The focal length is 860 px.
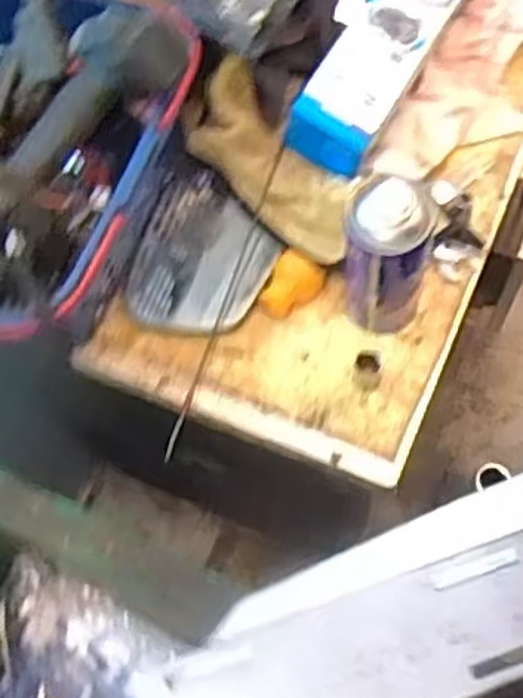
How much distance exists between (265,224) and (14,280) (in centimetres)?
22.4

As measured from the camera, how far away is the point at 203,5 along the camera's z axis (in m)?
0.683

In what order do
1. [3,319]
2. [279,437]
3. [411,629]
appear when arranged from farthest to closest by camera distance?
[279,437] → [3,319] → [411,629]

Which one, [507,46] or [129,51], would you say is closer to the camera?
[129,51]

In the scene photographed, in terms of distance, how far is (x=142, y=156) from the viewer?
69.2cm

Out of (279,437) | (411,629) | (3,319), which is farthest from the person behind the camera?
(279,437)

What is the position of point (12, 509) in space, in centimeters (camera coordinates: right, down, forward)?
(-19.5, 12.5, 71.9)

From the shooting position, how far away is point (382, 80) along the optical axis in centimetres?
70.5

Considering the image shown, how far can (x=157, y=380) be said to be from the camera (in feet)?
2.415

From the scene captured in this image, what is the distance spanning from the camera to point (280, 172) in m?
0.744

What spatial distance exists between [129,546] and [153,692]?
33.3cm

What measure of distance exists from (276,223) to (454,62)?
0.730 ft

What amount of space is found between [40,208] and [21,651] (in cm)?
43.2

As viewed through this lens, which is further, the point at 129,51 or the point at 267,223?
the point at 267,223

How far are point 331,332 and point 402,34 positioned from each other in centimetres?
26.3

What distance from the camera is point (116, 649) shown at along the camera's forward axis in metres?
0.834

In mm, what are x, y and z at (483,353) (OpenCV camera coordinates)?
(381, 6, 1431)

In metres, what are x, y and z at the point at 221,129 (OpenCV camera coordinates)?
(-0.033, -0.189, 0.732)

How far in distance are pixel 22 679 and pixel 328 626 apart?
1.880ft

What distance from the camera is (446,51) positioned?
753 mm

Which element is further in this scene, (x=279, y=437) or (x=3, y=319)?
(x=279, y=437)

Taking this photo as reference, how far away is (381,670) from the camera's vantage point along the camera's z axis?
0.362 meters

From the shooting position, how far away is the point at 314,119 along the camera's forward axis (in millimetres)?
691
